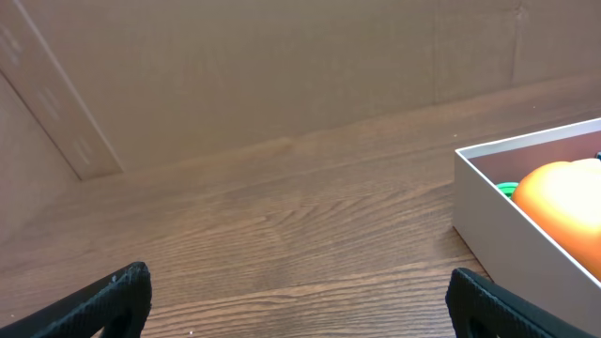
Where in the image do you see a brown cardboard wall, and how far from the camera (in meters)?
(283, 66), 0.548 meters

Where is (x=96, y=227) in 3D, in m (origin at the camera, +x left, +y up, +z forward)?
(0.332, -0.093, 0.490)

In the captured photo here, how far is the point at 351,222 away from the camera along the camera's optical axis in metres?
0.358

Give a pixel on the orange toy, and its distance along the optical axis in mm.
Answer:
(563, 192), 209 mm

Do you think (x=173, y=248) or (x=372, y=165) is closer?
(x=173, y=248)

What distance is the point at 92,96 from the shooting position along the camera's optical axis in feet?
1.883

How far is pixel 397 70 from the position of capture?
21.88 inches

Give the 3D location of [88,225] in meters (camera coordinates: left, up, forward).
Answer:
(0.352, -0.093, 0.501)

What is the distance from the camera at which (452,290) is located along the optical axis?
94 millimetres

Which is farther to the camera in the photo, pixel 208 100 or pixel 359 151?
pixel 208 100

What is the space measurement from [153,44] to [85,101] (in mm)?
187

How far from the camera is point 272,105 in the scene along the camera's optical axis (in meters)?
0.585

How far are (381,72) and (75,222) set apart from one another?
602 mm

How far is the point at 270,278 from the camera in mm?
315

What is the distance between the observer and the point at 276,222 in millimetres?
392

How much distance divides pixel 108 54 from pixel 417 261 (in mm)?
591

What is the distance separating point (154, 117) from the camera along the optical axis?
59.6cm

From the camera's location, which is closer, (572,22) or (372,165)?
(372,165)
